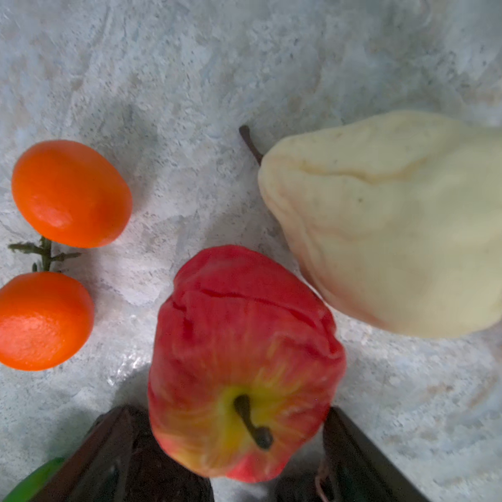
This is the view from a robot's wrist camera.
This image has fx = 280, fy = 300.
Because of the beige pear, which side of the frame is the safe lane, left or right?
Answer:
left
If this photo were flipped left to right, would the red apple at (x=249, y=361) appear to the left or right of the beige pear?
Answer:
right
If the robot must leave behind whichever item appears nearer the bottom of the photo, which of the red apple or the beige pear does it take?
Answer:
the beige pear
